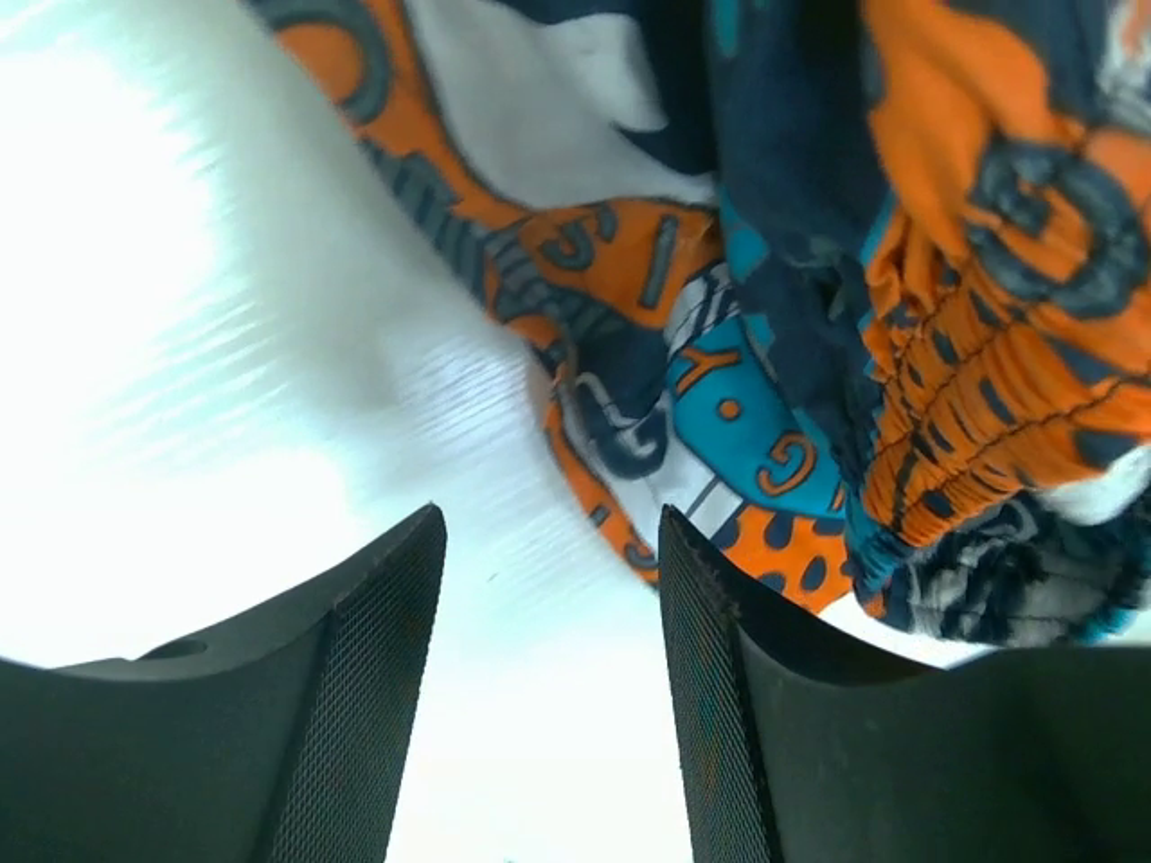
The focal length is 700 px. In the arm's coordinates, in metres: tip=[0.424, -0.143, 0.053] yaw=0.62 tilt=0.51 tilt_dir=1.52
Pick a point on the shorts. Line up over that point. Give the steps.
Shorts: at (900, 306)
Where the gripper would land: (501, 421)
Gap right in the image ~ 0.041 m
Gap up in the image ~ 0.053 m
Image right, in the arm's axes = (cos(yaw), sin(yaw)) = (cos(0.62), sin(0.62)) = (0.814, 0.581)
Image up, in the arm's axes = (-sin(yaw), cos(yaw)) = (-0.581, 0.814)
Move = gap right * image right + gap up * image up = 0.041 * (0.814, 0.581) + 0.053 * (-0.581, 0.814) = (0.003, 0.067) m
New position = tip + move = (0.424, -0.143) + (0.003, 0.067) = (0.427, -0.076) m
Length of the move = sqrt(0.003**2 + 0.067**2) = 0.067 m
Already lined up (within 0.02 m)? 0.067 >= 0.02, so no
